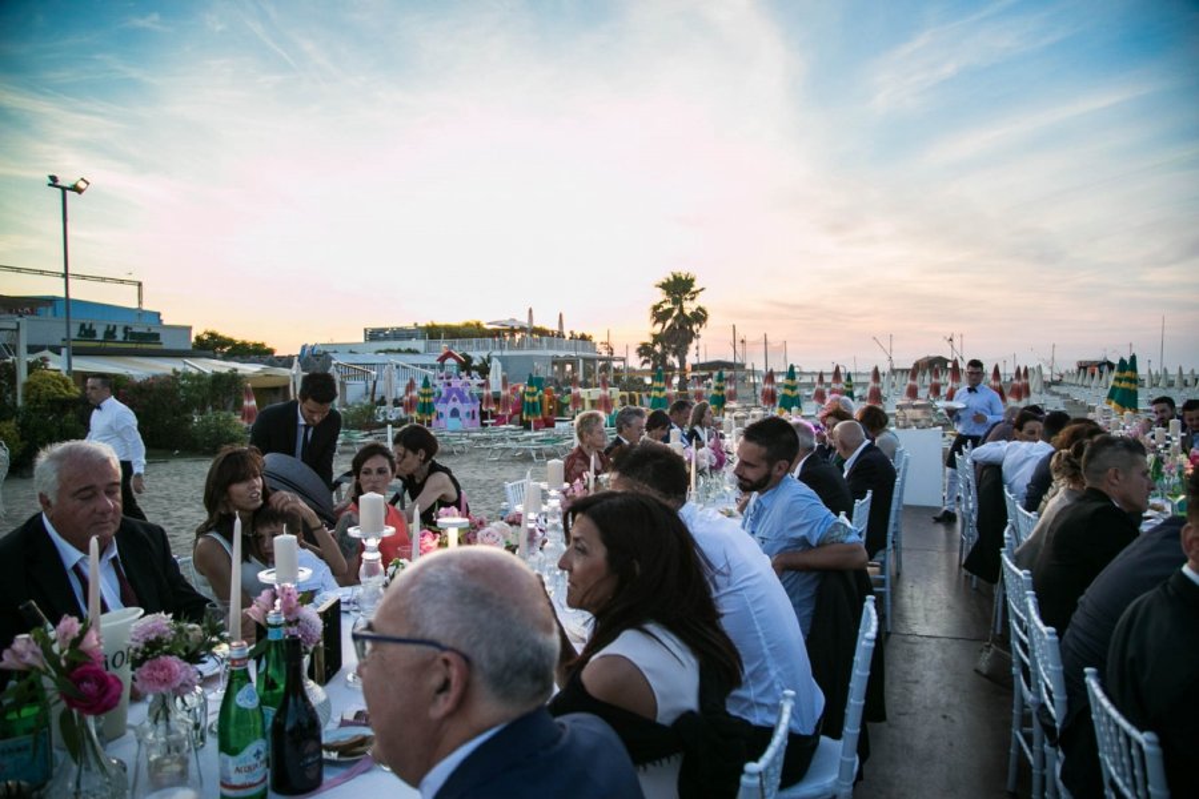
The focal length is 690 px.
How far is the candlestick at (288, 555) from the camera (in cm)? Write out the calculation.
Edges: (286, 533), (286, 585)
Actual size ≈ 14.8 cm
Size in pixels = 585 − 533 = 52 px
Depth = focal length × actual size ÷ size in pixels = 690 × 14.8 ÷ 52 = 196.4 cm
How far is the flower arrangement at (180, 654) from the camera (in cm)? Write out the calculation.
Edges: (130, 640), (223, 640)
Actual size ≈ 21.0 cm
Size in pixels = 223 − 130 = 93 px
Depth = focal length × actual size ÷ size in pixels = 690 × 21.0 ÷ 93 = 155.8 cm
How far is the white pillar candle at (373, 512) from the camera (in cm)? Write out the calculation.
Edges: (372, 491), (371, 537)
Actual size ≈ 17.2 cm
Size in pixels = √((372 − 371)² + (537 − 491)²) = 46 px
Depth = focal length × actual size ÷ size in pixels = 690 × 17.2 ÷ 46 = 258.0 cm
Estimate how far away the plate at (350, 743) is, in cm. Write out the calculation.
Edges: (322, 742), (373, 742)
Actual size ≈ 13.3 cm
Size in pixels = 373 − 322 = 51 px
Depth = focal length × actual size ÷ size in pixels = 690 × 13.3 ÷ 51 = 179.9 cm
